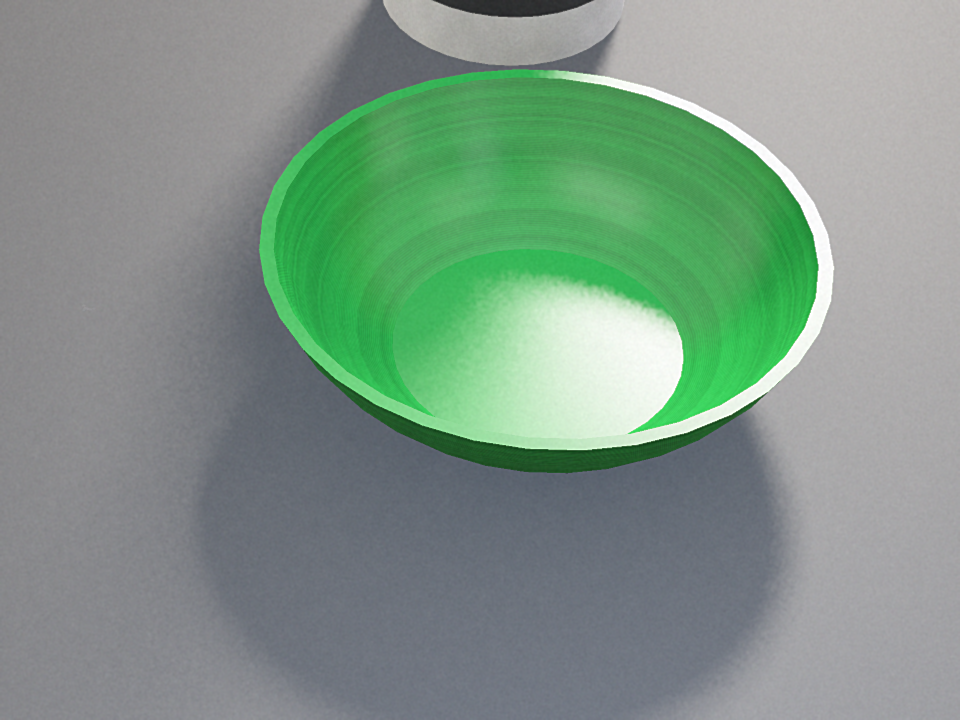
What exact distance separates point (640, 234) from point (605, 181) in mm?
15

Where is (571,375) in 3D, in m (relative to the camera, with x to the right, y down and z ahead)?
(0.020, 0.003, 0.475)

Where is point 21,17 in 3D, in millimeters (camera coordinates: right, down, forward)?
(-119, -89, 567)

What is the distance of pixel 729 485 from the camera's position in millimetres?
459

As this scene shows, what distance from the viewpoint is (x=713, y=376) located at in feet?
1.539

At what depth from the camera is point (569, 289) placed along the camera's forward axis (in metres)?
0.495

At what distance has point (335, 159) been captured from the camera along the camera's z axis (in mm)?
484

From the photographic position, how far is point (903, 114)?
1.818 feet

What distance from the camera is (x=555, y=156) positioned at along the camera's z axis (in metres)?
0.506

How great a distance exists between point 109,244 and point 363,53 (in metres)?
0.095

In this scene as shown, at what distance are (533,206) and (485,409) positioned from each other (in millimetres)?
62

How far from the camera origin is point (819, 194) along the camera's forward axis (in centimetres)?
53.0

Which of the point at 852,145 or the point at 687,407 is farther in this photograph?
the point at 852,145

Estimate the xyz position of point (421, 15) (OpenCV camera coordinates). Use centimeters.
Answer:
(-1.5, -8.8, 56.0)

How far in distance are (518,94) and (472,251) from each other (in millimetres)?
38

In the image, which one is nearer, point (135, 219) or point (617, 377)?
point (617, 377)

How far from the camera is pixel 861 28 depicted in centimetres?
58.0

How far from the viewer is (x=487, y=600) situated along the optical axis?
0.434 meters

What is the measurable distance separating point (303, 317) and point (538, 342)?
0.188 feet
